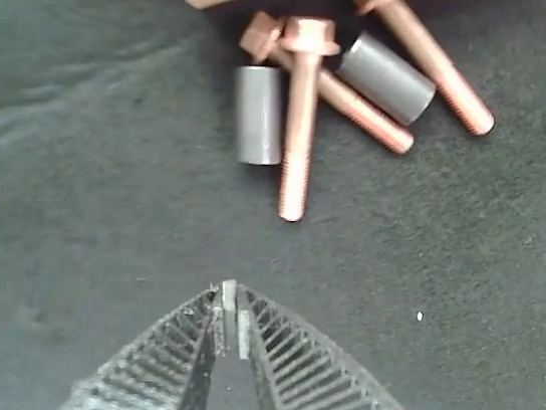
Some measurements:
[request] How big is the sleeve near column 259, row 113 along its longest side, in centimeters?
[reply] I'd put the sleeve near column 259, row 113 at 3 centimeters.
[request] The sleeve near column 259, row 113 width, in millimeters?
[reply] 18 millimeters or so.
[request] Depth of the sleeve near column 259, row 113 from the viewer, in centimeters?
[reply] I'd estimate 17 centimeters.
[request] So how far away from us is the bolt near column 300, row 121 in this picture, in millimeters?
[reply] Roughly 168 millimeters from the viewpoint.
